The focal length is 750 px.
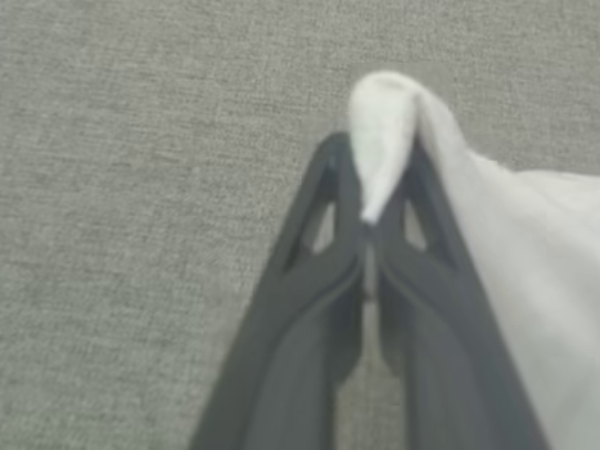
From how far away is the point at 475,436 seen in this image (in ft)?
0.213

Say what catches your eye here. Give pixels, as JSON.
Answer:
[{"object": "white sleeve", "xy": [377, 130]}]

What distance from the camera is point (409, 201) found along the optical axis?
0.294ft

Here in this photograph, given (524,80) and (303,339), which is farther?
(524,80)

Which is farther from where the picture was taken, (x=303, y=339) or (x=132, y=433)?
(x=132, y=433)

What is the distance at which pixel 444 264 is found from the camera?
79 mm

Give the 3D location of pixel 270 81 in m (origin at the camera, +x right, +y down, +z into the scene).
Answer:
(-0.009, -0.042, 0.216)

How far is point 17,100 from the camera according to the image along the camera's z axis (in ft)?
0.682

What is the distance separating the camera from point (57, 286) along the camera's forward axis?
0.586ft

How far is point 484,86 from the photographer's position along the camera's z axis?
0.717 feet

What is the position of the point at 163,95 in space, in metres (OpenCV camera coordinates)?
(-0.038, -0.036, 0.211)

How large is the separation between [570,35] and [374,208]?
0.180 metres

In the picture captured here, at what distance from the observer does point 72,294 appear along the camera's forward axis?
0.178 metres

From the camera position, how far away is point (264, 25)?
0.754ft

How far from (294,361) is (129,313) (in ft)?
0.367
